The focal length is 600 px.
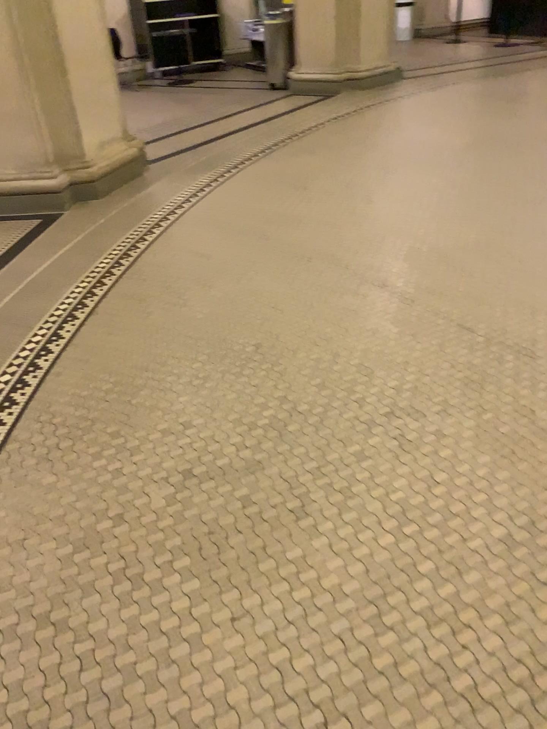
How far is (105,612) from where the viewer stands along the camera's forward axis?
4.85 ft

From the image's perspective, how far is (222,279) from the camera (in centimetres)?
309

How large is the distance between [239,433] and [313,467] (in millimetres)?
300

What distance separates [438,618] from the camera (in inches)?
55.1

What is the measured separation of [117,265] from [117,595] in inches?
86.3

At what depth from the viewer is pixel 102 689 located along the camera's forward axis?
1313mm

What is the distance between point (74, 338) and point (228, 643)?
1.67 meters

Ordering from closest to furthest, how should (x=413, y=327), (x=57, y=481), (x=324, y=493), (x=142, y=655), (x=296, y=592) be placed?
1. (x=142, y=655)
2. (x=296, y=592)
3. (x=324, y=493)
4. (x=57, y=481)
5. (x=413, y=327)

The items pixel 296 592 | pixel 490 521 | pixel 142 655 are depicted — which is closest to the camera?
pixel 142 655

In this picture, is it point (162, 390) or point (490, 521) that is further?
point (162, 390)

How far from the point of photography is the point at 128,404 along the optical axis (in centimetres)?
220

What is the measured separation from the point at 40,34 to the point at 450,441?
3.72 meters

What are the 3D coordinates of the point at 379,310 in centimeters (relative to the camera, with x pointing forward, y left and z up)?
(269, -48, 21)

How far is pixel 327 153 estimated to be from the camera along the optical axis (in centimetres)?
492

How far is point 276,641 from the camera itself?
138cm

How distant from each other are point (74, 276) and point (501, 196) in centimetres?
266

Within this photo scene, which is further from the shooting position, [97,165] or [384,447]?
[97,165]

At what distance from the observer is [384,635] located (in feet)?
4.51

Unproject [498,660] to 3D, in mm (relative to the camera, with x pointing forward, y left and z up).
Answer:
(1306, -490, -659)

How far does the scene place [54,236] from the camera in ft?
12.5

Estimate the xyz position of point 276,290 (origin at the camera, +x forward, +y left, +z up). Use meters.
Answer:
(2.94, -0.02, 0.32)

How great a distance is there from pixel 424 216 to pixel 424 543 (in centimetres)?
251

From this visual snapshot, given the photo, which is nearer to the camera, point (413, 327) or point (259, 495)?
point (259, 495)
